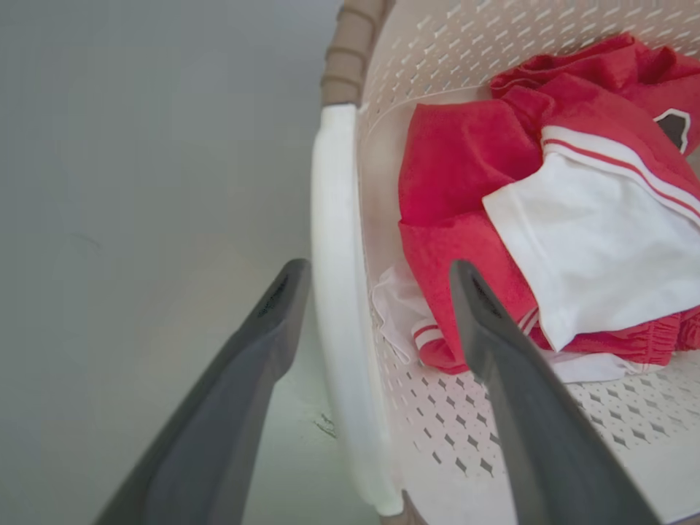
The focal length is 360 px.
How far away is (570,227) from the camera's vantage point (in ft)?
0.526

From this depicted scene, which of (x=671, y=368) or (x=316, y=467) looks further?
(x=316, y=467)

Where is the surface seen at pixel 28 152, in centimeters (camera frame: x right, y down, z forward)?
(-17.8, -6.1, 19.5)

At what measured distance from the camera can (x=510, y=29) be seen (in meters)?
0.159

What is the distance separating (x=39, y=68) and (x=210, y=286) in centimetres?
15.0

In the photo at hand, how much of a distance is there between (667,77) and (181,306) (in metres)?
0.306

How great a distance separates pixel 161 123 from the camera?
20.3 cm

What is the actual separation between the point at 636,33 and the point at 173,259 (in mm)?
289

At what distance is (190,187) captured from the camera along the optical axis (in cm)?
21.2

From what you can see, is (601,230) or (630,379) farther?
(630,379)

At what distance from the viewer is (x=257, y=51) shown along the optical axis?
0.662ft

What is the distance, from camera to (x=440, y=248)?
160mm

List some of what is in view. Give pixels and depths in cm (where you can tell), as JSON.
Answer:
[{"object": "white handle", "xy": [338, 291]}, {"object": "floor", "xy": [84, 219], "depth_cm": 20.7}, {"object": "clothes", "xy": [557, 219], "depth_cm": 15.9}]

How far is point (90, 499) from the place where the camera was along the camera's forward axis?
242 millimetres

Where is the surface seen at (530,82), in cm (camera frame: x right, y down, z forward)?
(9.3, -9.4, 17.5)

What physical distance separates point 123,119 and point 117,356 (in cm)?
14.3

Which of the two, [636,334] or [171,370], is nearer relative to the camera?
[636,334]

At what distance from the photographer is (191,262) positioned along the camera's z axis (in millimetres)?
221
